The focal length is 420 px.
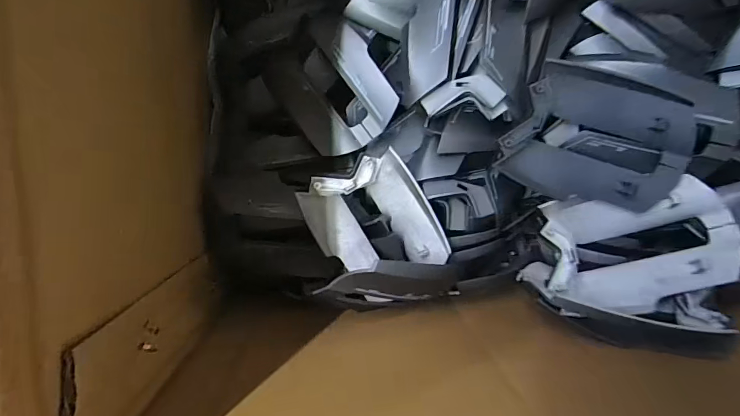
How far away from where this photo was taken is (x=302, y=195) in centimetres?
21.2

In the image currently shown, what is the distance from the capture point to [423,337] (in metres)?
0.208

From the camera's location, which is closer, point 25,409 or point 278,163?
point 25,409

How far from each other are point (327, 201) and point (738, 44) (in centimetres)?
20.7

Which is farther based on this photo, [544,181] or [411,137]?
[411,137]

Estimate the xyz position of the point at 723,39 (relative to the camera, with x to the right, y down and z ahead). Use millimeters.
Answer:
(165, -79, 195)

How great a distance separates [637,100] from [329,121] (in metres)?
0.148

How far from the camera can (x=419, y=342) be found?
8.00 inches

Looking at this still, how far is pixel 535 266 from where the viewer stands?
8.61 inches

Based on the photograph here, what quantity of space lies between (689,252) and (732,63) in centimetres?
9.1

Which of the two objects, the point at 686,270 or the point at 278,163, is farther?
the point at 278,163

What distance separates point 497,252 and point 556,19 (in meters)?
0.149

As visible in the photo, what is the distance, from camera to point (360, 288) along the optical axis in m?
0.196

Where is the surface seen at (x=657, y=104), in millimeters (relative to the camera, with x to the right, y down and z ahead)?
(128, -46, 186)

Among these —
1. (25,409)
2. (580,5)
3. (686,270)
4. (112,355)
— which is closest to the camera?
(25,409)

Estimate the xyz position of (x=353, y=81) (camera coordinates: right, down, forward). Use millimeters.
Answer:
(-9, -67, 222)

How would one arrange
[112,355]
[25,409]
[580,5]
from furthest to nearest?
[580,5] → [112,355] → [25,409]

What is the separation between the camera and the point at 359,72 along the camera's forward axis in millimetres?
223

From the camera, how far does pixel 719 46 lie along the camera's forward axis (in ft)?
0.641

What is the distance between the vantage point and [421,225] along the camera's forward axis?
8.75 inches

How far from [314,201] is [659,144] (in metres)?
0.166

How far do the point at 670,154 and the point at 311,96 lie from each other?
176mm

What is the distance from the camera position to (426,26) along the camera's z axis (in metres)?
0.202
